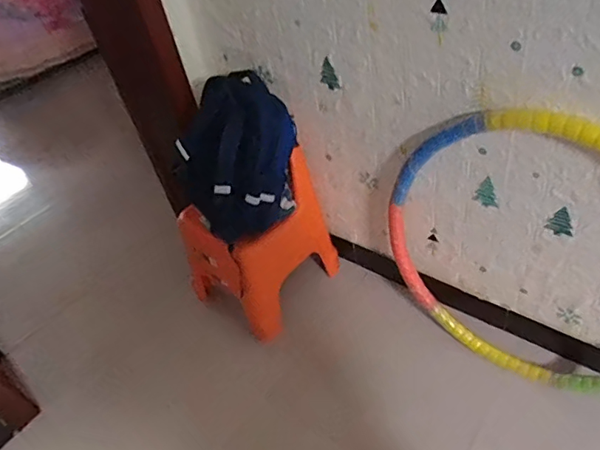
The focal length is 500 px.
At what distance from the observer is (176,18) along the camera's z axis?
1657 mm

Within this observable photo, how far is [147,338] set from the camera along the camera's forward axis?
85.75 inches

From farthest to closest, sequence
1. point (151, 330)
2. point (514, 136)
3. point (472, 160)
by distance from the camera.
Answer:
1. point (151, 330)
2. point (472, 160)
3. point (514, 136)

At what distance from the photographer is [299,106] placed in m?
1.580

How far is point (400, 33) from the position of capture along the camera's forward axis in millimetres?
1193

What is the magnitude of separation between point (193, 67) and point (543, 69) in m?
1.176

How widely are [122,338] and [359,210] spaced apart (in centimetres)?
111.4

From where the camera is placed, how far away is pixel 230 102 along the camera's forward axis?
1.344m

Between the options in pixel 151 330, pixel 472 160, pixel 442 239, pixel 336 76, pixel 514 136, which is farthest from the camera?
pixel 151 330

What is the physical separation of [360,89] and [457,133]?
0.325m

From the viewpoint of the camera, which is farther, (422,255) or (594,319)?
(422,255)

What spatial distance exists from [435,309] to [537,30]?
3.204 feet

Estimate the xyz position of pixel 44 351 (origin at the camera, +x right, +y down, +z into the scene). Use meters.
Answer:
(-0.912, 0.460, 2.007)

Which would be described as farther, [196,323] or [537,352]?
[196,323]

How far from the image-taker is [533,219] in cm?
128.2

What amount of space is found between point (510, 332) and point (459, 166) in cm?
66.4

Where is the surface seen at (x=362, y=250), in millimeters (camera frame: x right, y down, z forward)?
(248, 101, 1929)

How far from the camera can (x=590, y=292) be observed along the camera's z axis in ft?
4.282

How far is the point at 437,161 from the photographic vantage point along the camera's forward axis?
4.509 ft

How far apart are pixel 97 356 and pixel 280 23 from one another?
1.447 metres

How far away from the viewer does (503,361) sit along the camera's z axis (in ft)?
5.216

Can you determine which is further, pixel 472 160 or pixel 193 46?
pixel 193 46

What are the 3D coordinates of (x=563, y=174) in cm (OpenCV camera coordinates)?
(64.5, -12.6, 113.3)
